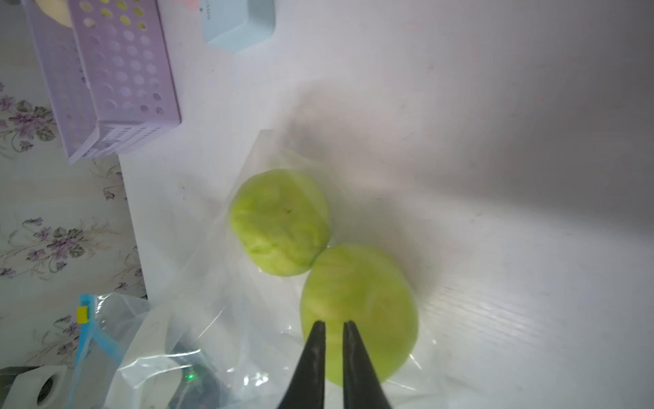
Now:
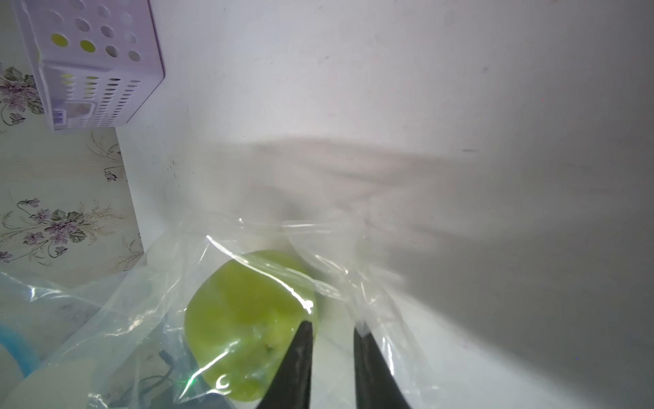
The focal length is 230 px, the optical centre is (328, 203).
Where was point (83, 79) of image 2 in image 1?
[120, 129]
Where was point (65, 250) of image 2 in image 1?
[65, 264]
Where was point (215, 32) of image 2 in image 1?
[230, 106]
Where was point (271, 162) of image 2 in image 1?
hidden
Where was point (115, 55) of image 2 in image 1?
[147, 111]
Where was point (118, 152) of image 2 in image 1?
[116, 173]
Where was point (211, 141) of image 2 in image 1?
[222, 176]
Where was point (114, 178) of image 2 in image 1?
[113, 196]
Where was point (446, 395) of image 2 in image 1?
hidden
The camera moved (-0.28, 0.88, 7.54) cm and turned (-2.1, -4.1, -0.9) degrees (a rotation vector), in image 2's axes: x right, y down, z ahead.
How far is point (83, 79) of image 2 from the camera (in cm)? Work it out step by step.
Match in image 1: (120, 129)
Lens distortion: small, but non-square pixels can throw off triangulation
Depth by eye ≈ 19.9 cm
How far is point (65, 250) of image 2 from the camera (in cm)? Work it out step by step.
Match in image 1: (65, 264)
Lens distortion: small
Corrected for the turn = (65, 264) rotated by (2.1, 4.1, 0.9) degrees = (101, 247)
Disparity in x = 101 - 65 = 36 px
Pixels from centre = 101 - 328 = -227 px
Depth = (focal length * move right - pixels from centre * move ahead) / disparity = (230 * (-0.28) - (-227) * 7.54) / 36 = (-64.4 - (-1711.58)) / 36 = 1647.18 / 36 = 45.8 cm
